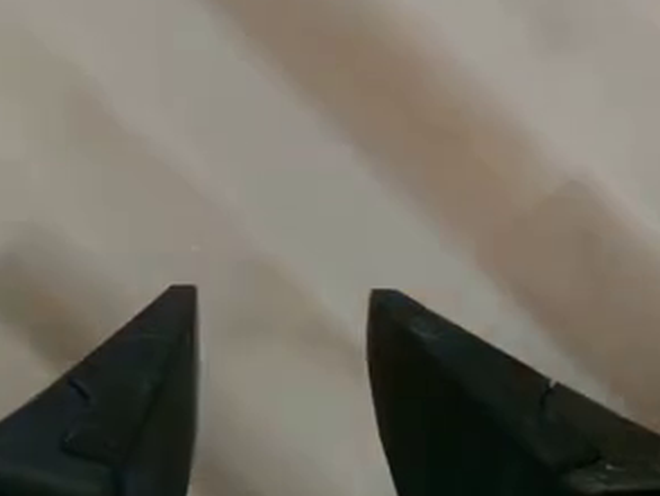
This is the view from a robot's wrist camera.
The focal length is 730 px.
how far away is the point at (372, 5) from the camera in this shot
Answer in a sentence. Measured from the camera, the point at (372, 5) is 21.7 cm away.
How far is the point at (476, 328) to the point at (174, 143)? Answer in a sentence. distance from the point at (476, 328) to the point at (174, 143) is roughly 11.3 cm
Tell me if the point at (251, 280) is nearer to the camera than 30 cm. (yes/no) Yes.
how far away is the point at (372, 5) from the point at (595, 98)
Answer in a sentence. The Euclidean distance from the point at (595, 98) to the point at (372, 5) measures 7.0 cm.
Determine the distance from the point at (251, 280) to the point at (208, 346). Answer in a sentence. The distance separating the point at (251, 280) and the point at (208, 346) is roughly 2.8 cm.
